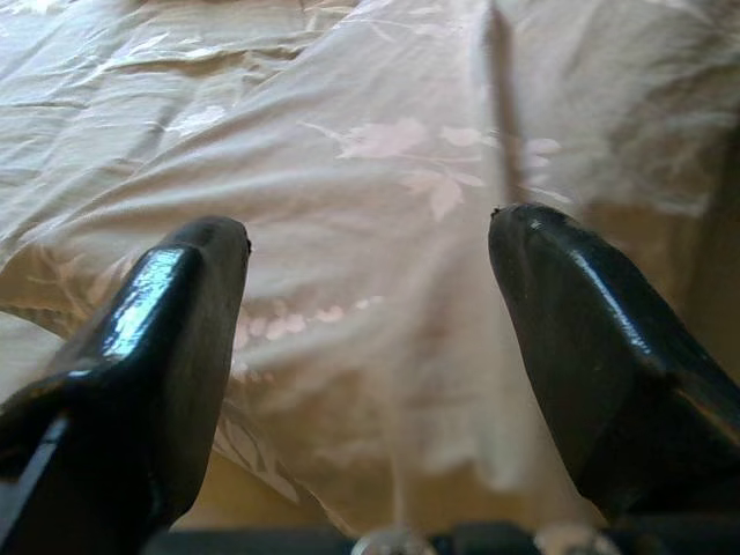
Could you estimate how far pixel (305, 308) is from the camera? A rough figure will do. The camera is 23 cm from pixel (305, 308).
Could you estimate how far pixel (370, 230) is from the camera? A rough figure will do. The camera is 26 cm from pixel (370, 230).
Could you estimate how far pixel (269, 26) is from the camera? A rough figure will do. The camera is 67 cm from pixel (269, 26).
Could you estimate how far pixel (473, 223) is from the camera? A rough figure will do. The camera is 24 cm from pixel (473, 223).
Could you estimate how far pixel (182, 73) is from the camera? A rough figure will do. The camera is 63 cm from pixel (182, 73).
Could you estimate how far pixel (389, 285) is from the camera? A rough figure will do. The camera is 23 cm from pixel (389, 285).
